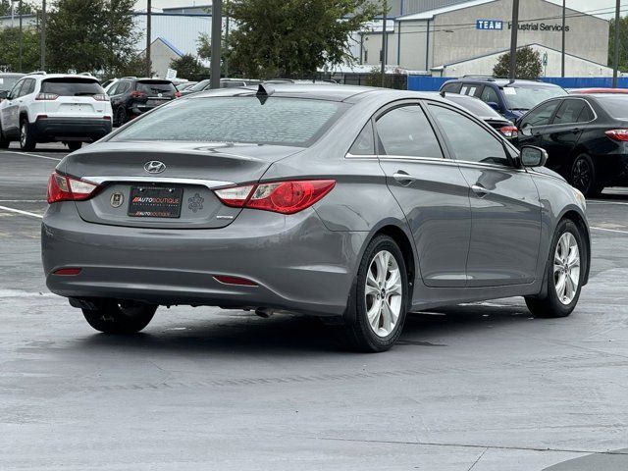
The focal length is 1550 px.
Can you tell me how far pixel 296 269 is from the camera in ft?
26.2

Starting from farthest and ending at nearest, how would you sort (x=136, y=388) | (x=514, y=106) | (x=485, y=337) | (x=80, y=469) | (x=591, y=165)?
(x=514, y=106)
(x=591, y=165)
(x=485, y=337)
(x=136, y=388)
(x=80, y=469)

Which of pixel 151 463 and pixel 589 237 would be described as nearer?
pixel 151 463

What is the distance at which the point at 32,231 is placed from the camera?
624 inches

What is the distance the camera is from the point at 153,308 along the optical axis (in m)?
9.23

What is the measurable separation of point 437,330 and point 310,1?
5499 cm

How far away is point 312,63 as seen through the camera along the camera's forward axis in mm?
64688

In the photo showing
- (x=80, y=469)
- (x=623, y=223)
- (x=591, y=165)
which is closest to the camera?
(x=80, y=469)

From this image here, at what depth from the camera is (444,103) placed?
962 cm

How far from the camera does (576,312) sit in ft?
35.1

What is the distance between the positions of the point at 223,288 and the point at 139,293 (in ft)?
1.53

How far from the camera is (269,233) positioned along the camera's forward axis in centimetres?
789

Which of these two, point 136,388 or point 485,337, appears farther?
point 485,337

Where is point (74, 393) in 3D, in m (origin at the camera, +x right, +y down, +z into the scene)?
(-1.09, 0.72, 7.04)

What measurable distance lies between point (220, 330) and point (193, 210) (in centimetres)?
155

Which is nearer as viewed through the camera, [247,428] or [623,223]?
[247,428]

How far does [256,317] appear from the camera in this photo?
10117 mm

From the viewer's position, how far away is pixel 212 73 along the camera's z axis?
74.8 feet

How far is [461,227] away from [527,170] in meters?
1.16

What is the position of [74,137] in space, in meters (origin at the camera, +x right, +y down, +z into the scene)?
(-5.34, -2.17, 34.50)

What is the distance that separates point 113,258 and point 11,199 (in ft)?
41.2

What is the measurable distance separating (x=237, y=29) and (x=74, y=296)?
57.2 m

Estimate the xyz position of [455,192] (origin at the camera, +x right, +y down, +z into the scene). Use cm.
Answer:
(85, -25, 924)
